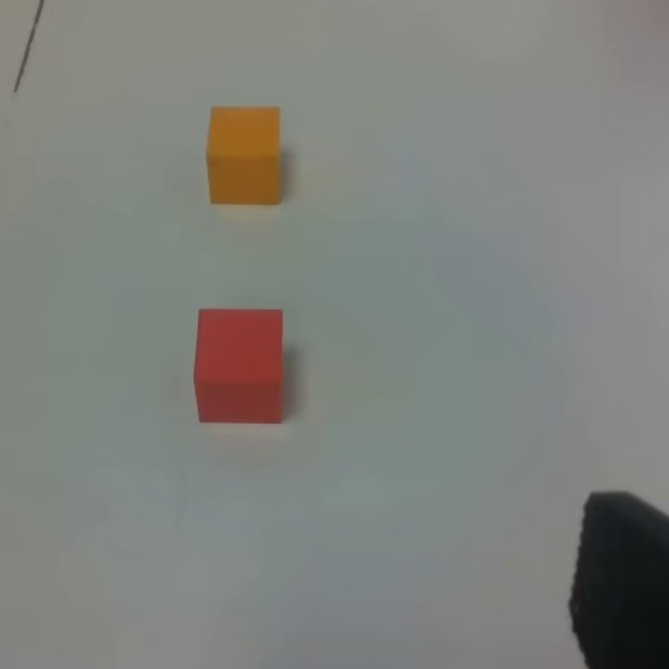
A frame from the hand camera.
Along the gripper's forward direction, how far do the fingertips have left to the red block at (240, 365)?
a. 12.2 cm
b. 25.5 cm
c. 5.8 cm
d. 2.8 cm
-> b
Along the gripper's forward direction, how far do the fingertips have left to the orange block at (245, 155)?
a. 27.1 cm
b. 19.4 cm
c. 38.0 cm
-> c
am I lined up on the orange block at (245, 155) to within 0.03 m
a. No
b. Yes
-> b
